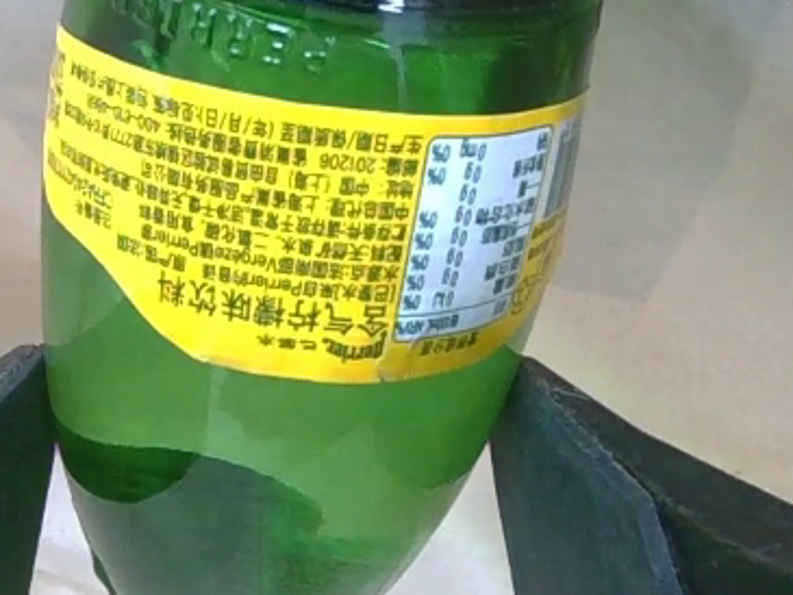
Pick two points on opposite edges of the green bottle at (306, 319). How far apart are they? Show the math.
Actual size: about 5.8 cm
Edge pixels: (44, 280), (517, 351)
Apparent size = sqrt((517 - 44)^2 + (351 - 280)^2) = 478 px
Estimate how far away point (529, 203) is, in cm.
10.4
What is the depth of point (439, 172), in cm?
9.4
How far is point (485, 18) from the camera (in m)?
0.090
